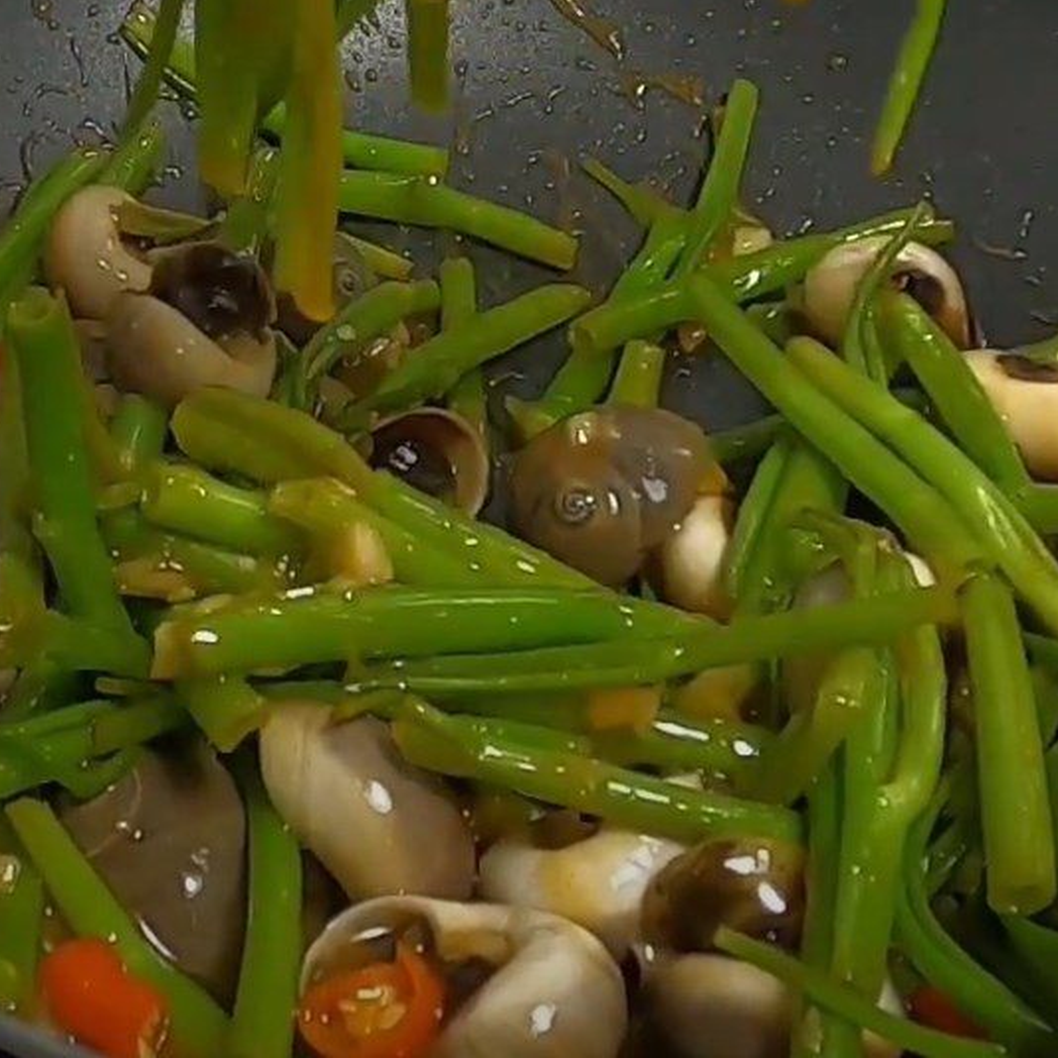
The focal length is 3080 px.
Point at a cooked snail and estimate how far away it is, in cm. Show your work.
Pixel: (623, 496)
Edge pixels: (516, 460), (724, 537)
Size in pixels = √((724 - 516)² + (537 - 460)²) = 222 px
True size ≈ 2.7 cm
Distance = focal length × true size / size in pixels = 3080 × 2.7 / 222 = 37.5 cm
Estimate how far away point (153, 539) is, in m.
0.35
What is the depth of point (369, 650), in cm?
33.9
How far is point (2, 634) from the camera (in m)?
0.34
